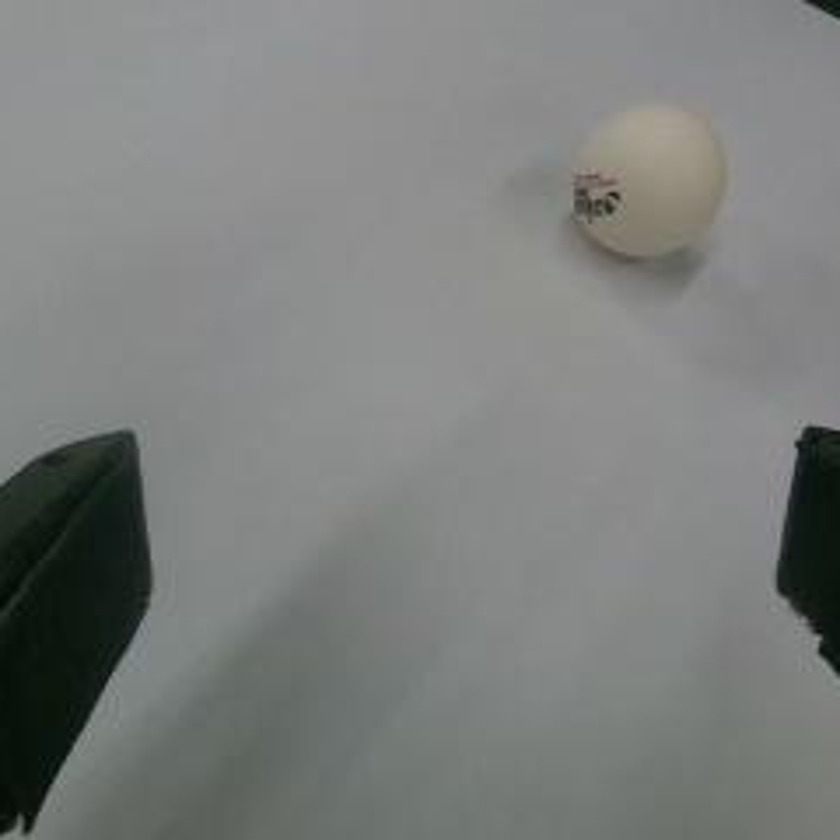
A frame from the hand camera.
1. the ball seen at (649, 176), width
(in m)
Roughly 0.039 meters.
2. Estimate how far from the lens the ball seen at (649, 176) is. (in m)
Roughly 0.190 meters.
